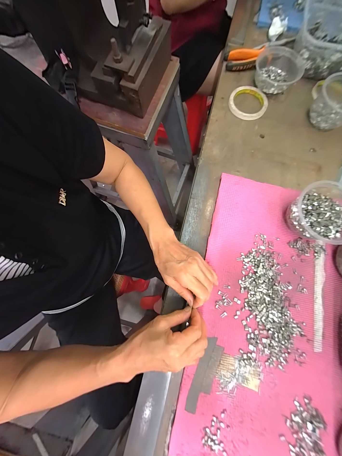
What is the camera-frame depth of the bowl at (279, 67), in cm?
39.6
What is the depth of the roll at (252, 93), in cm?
40.0
